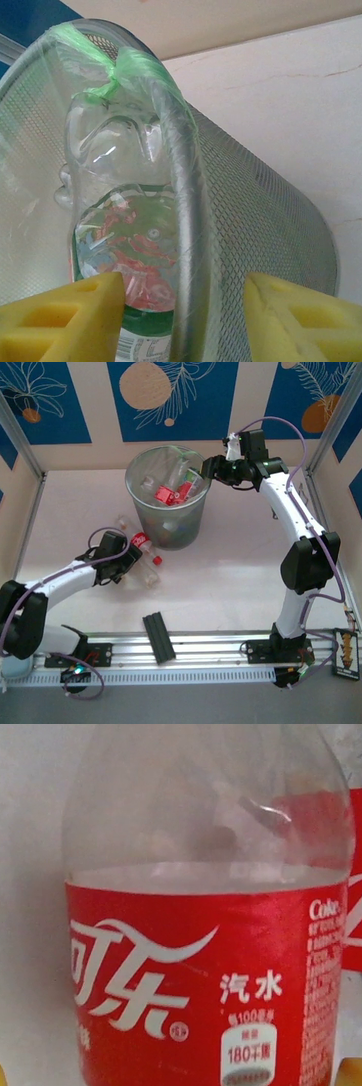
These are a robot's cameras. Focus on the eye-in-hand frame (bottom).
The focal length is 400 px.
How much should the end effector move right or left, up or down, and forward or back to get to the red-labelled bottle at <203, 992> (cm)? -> 1 right / 3 up / 1 back
